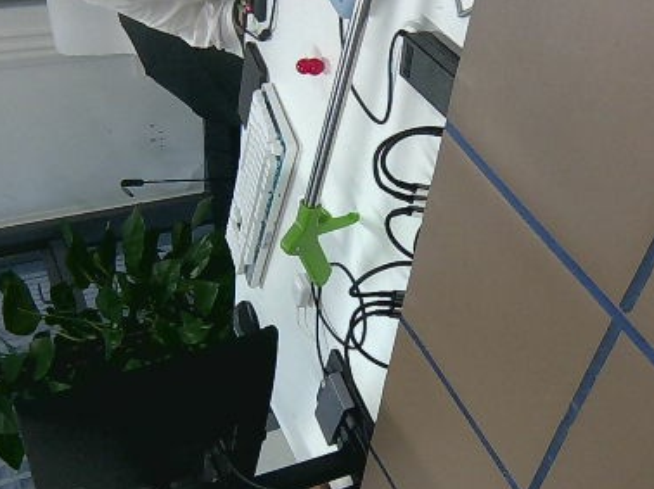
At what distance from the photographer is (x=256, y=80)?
129.6 centimetres

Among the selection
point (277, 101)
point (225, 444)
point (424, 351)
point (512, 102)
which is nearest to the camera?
point (512, 102)

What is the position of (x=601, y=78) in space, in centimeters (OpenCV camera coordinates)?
(17.3, -10.6, 50.0)

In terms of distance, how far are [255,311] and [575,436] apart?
1.062 meters

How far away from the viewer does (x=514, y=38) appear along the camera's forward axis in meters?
0.572

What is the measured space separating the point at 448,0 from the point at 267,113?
52.4cm

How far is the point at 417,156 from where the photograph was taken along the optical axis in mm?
862

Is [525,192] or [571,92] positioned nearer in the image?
[571,92]

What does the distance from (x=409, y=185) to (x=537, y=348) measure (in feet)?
0.839

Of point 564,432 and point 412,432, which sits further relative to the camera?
point 412,432

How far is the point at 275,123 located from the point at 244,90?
15.6 centimetres

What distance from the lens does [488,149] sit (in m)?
0.630

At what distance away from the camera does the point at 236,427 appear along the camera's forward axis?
113.6 cm

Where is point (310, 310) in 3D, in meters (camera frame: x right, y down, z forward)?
(-0.026, 0.107, 1.313)

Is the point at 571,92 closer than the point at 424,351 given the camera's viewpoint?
Yes

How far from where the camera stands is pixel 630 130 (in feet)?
1.590

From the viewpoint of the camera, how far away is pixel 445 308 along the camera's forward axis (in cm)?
74.9

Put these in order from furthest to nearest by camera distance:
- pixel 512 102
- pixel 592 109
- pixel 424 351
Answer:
pixel 424 351, pixel 512 102, pixel 592 109

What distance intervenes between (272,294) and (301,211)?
0.521m

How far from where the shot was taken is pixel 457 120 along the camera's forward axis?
664 millimetres

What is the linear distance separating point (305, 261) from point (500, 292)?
425mm

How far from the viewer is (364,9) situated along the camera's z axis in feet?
2.694

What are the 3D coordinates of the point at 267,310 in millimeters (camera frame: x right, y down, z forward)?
(-111, 124, 1531)
